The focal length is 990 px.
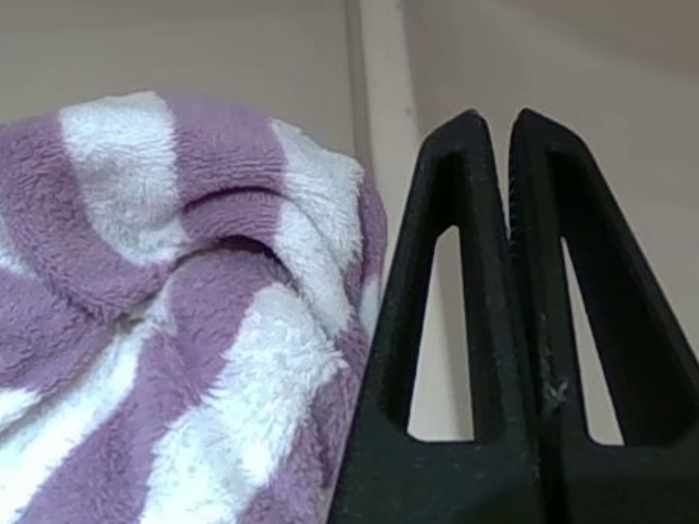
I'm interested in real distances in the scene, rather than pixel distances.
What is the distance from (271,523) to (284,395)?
29mm

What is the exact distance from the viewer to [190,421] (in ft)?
0.76

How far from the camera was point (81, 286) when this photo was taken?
251mm

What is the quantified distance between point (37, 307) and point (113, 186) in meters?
0.04

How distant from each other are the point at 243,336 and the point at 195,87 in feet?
0.63

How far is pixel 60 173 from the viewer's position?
0.25 m

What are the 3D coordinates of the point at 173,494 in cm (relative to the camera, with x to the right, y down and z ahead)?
(-3.8, 5.1, 22.3)

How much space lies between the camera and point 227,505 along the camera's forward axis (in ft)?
0.72

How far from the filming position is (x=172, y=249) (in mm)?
266

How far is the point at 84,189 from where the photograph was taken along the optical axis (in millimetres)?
255

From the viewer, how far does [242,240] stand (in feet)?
0.87

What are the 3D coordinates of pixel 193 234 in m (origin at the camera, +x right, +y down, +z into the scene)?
(-0.040, -0.008, 0.261)

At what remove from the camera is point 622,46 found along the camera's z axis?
1.502 ft

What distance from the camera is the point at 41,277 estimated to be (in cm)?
25.0

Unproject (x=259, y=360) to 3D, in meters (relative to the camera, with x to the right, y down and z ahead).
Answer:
(-0.021, 0.023, 0.238)

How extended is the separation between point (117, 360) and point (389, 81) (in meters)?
0.11
